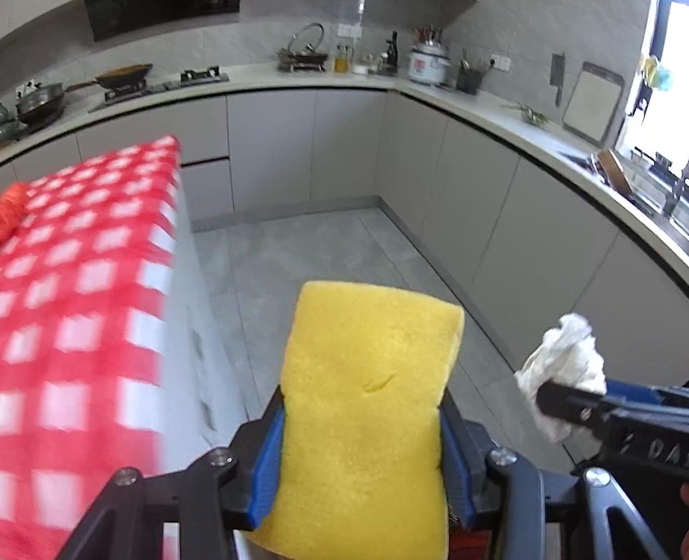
[request] Given point 249,385 and point 150,439, return the one farther from the camera. Answer in a sentence.
[reply] Checking point 249,385 against point 150,439, the farther from the camera turns out to be point 249,385.
[request] Which of point 563,192 or point 268,223 is the shorter distance from the camera? Answer in a sentence.
[reply] Of point 563,192 and point 268,223, the camera is closer to point 563,192.
[request] distance from camera to point 436,57? Round it. Answer in a sentence.
[reply] The distance between the camera and point 436,57 comes out to 154cm.
[request] Which has the lower depth value, point 636,347 or point 425,101? Answer in a sentence.
[reply] The nearer to the camera, of point 636,347 and point 425,101, is point 636,347.
